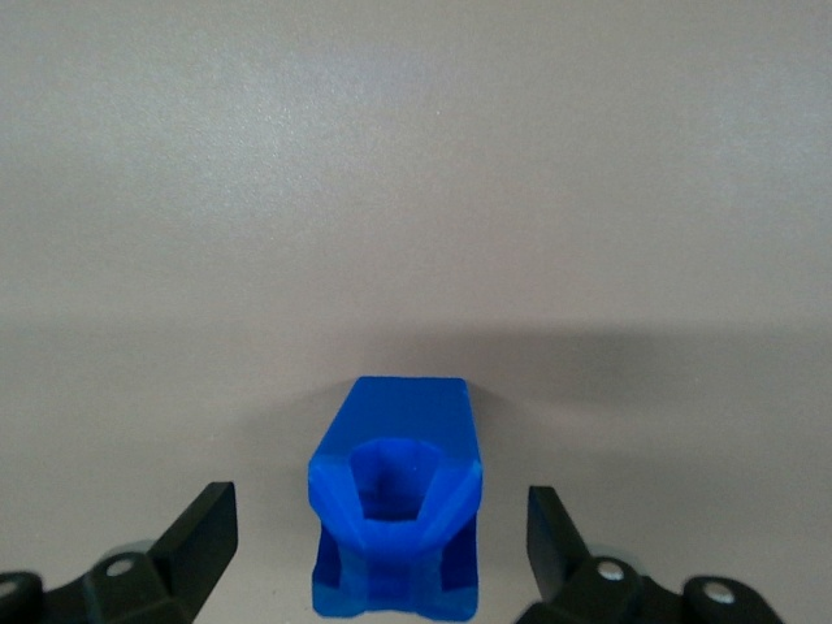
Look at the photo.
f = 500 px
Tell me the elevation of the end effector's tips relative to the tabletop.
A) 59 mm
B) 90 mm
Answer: A) 59 mm
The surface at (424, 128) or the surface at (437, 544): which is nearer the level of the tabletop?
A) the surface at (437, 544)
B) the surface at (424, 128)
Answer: B) the surface at (424, 128)
